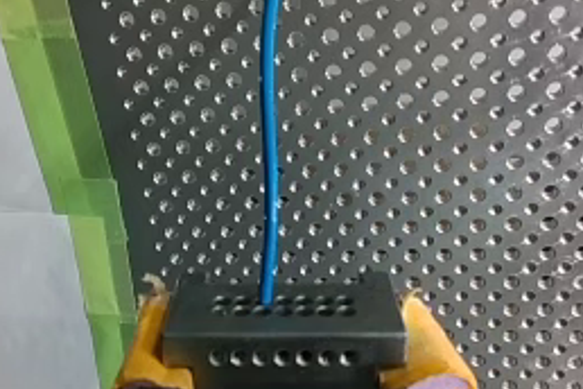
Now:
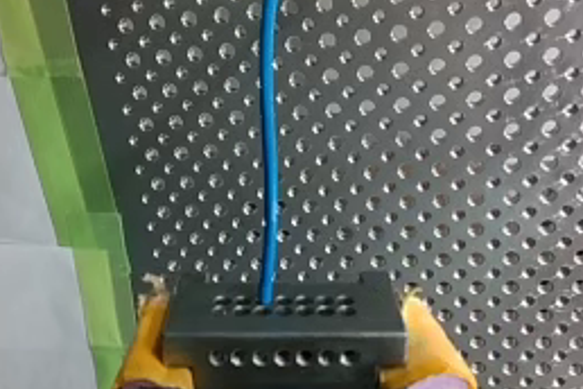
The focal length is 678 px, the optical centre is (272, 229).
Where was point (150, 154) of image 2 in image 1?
[145, 119]
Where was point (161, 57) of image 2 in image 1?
[156, 17]
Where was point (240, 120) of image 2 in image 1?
[238, 83]
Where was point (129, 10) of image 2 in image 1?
out of view
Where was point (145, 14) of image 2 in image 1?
out of view
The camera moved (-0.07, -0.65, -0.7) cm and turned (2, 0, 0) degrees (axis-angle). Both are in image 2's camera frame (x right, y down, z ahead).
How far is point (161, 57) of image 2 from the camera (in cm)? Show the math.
Match in image 1: (156, 17)
Lens distortion: small
Without the rotation = (156, 17) rotated by (-2, 0, 0) degrees = (157, 43)
Disparity in y = 43 − 57 = -14 px
Pixels from centre = 43 − 229 = -186 px
Depth = (focal length × move down − pixels from centre × move ahead) / disparity = (678 × (-0.65) − (-186) × (-0.7)) / (-14) = (-440.7 − 130.2) / (-14) = -570.9 / (-14) = 40.8 cm
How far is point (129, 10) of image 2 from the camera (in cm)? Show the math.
Match in image 1: out of view, so can't triangulate
Estimated depth ≈ 40.4 cm
